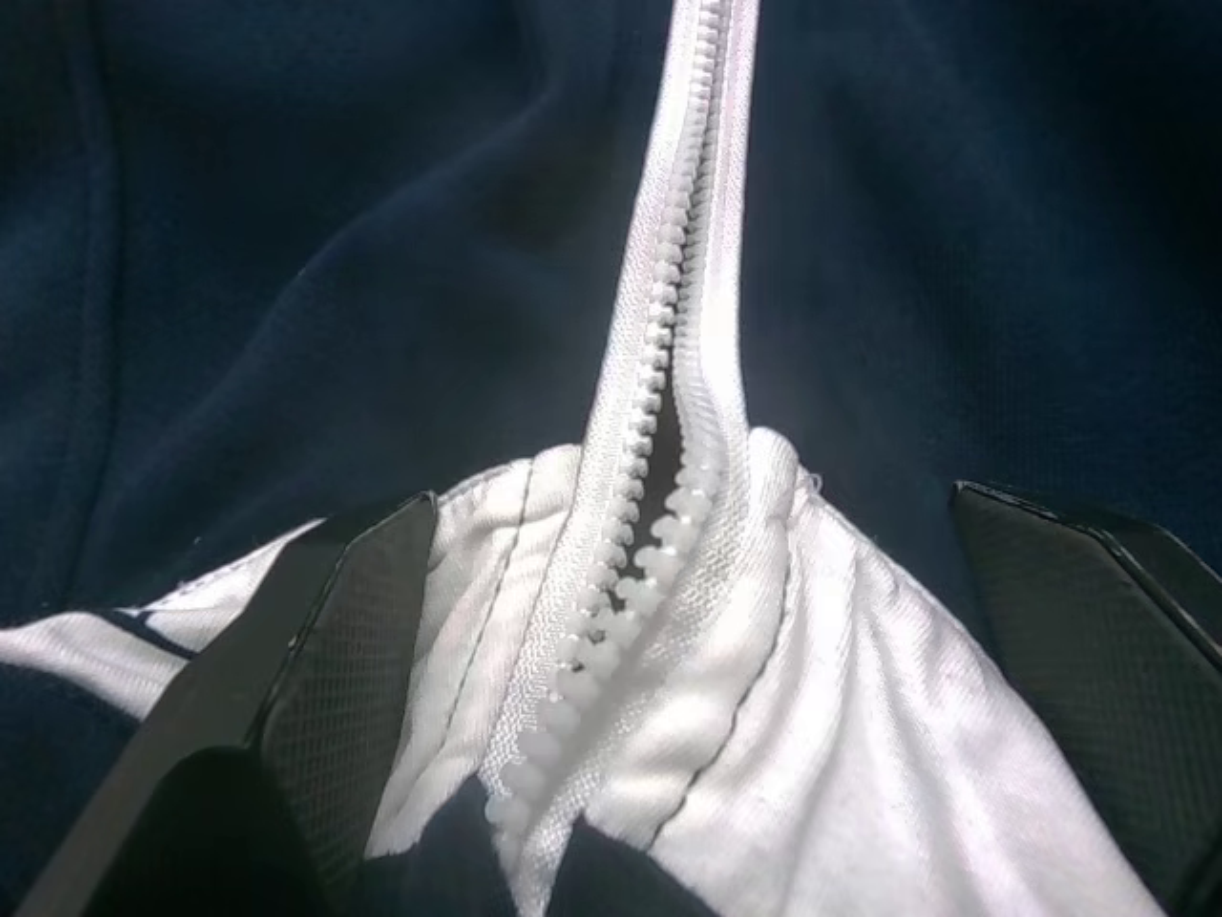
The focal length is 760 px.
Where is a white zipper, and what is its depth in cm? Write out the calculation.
Position in the image: (663, 335)
Endpoints: (591, 425), (737, 462)
Size in the image = √((737 - 591)² + (462 - 425)²) = 151 px
True size ≈ 1.8 cm
Distance from the camera = focal length × true size / size in the image = 760 × 1.8 / 151 = 9.1 cm
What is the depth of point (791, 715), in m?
0.08
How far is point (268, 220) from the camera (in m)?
0.12
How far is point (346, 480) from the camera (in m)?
0.10
